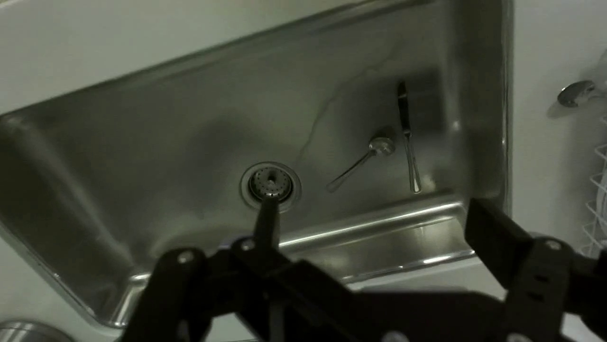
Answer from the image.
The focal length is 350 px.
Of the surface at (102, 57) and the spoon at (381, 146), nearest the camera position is the surface at (102, 57).
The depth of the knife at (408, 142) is 59.0 cm.
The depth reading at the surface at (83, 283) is 61.0 cm.
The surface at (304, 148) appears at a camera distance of 59.7 cm.
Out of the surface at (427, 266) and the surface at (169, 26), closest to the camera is the surface at (169, 26).
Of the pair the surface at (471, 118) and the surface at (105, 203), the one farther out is the surface at (105, 203).
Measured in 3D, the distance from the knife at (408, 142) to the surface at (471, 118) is 10.5 cm.
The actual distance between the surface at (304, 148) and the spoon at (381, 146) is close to 13.0 cm.
